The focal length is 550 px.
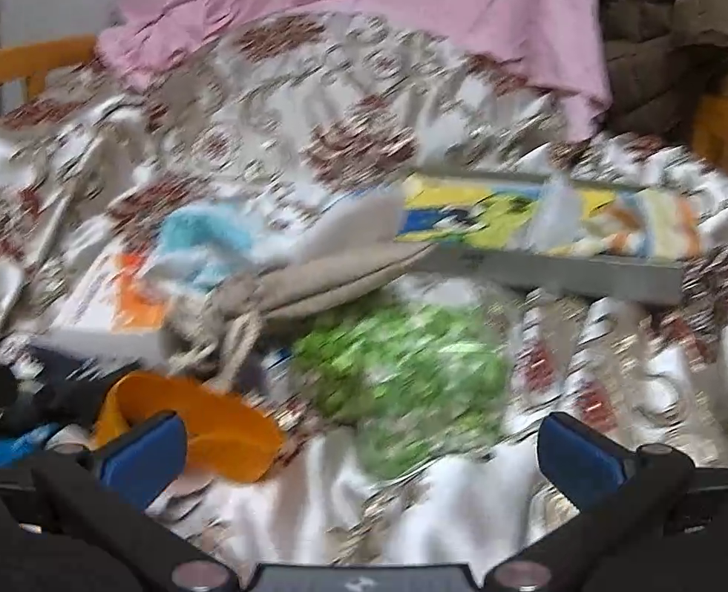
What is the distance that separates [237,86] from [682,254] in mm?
641

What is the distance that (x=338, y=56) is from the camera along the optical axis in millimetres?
804

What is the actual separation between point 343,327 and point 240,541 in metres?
0.15

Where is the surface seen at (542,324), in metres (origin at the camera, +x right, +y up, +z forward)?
(0.134, -0.022, 0.397)

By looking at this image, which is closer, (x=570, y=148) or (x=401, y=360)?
(x=401, y=360)

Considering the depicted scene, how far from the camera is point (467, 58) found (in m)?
0.80

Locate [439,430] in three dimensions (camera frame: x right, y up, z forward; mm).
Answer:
(43, -76, 305)

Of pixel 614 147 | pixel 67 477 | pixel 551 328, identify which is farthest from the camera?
pixel 614 147

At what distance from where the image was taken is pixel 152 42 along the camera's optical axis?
93.7 cm

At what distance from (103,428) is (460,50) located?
0.83 meters

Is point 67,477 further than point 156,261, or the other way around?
point 156,261

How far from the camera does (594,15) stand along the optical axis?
0.78 metres

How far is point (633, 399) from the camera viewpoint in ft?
1.09

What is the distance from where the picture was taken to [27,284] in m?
0.41

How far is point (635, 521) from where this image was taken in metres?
0.06

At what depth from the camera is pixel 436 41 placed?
0.86m

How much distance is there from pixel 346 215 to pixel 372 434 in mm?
133

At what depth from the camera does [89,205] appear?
533 millimetres

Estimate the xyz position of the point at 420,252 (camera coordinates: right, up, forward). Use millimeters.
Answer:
(35, 27, 339)

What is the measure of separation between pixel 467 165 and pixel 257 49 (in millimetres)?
392

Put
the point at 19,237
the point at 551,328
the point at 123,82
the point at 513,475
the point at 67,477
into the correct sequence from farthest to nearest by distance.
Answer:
1. the point at 123,82
2. the point at 19,237
3. the point at 551,328
4. the point at 513,475
5. the point at 67,477

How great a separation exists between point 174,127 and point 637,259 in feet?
2.07

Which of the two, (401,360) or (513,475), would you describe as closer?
(513,475)
